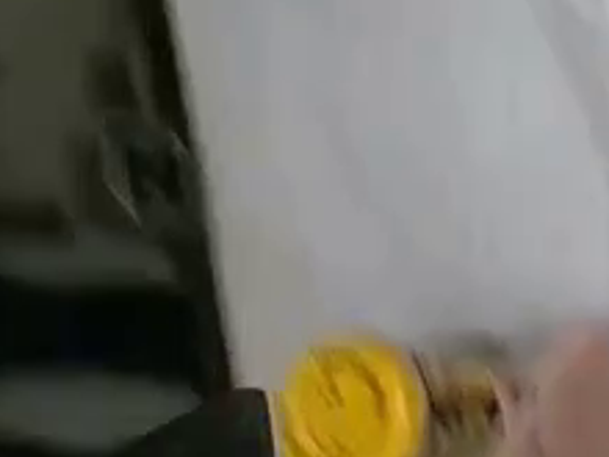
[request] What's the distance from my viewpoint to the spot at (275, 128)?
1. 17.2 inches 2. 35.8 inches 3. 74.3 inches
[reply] 1
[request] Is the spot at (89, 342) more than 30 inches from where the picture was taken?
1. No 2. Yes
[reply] 1
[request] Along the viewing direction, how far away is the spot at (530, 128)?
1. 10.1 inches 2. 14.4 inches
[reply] 2
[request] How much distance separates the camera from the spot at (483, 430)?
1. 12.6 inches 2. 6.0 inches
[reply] 1
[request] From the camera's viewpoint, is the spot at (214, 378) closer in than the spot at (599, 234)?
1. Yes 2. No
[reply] 2
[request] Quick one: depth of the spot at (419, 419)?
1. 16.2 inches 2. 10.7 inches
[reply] 2
